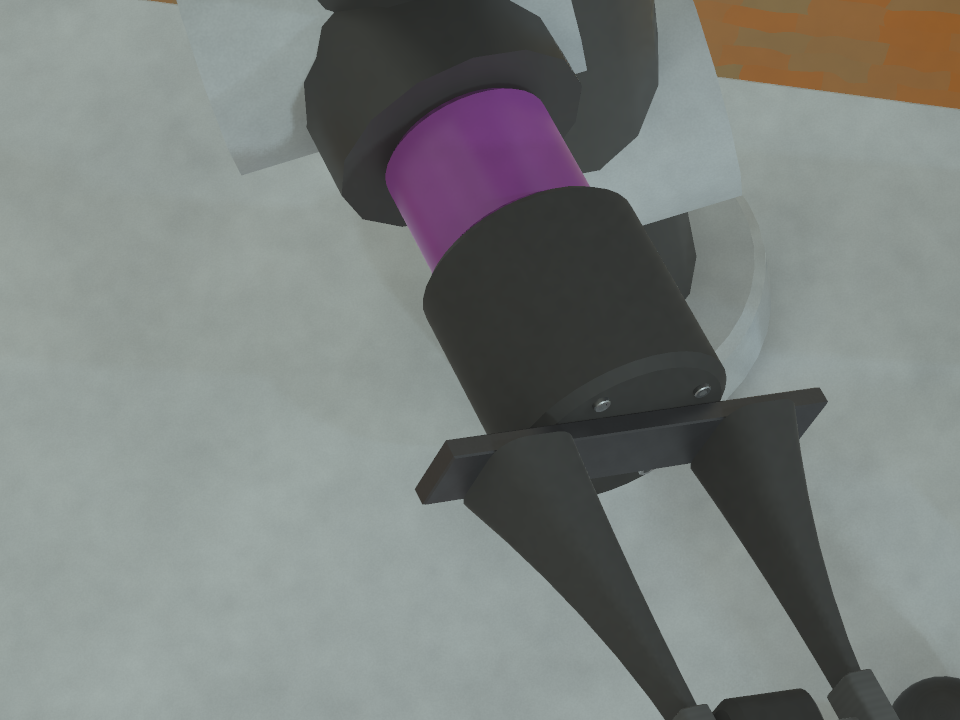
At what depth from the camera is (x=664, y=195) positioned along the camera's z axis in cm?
107.2

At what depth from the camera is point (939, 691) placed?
42.38 inches

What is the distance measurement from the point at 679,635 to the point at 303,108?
352mm

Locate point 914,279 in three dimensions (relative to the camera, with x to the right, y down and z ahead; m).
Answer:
(0.175, -0.032, 1.209)

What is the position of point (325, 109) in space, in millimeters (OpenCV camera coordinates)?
(-44, -71, 858)

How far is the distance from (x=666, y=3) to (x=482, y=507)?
315 millimetres

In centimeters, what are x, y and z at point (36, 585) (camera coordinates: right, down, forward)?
(-17.8, 9.0, 120.6)

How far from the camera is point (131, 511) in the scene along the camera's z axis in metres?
1.215

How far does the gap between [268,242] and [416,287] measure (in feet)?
0.229

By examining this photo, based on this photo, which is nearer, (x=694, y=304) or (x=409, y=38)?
(x=409, y=38)

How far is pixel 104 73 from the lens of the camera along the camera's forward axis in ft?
4.358

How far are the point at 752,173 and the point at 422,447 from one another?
0.592 feet

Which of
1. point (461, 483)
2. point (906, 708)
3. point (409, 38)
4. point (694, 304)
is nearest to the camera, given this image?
point (461, 483)

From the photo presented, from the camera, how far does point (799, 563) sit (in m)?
0.805

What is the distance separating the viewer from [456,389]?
47.98 inches

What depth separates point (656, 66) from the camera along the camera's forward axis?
103.3 cm

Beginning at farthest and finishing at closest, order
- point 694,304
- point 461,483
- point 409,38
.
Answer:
point 694,304, point 409,38, point 461,483

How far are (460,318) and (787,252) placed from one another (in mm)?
426

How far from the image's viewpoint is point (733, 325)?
3.844 feet

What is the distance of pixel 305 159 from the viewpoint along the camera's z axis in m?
1.287

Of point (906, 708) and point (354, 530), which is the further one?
point (354, 530)

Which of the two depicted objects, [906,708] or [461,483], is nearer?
[461,483]
